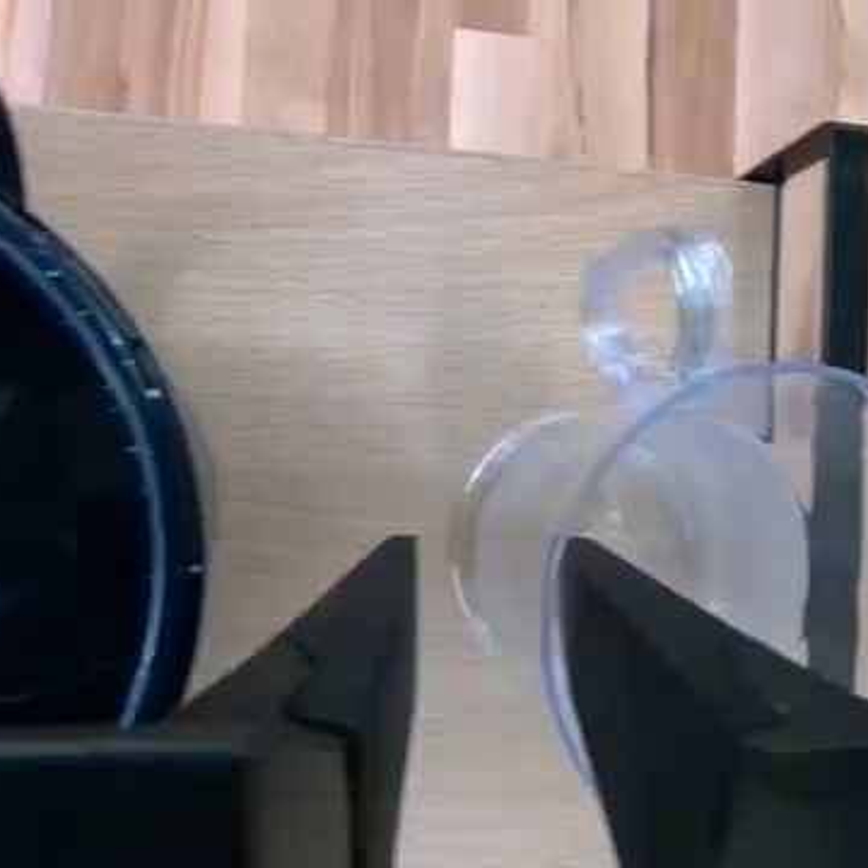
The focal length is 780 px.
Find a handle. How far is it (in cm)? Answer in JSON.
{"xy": [678, 254], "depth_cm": 19.2}
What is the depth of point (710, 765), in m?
0.06
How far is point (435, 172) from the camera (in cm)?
18.9
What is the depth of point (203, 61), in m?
0.33
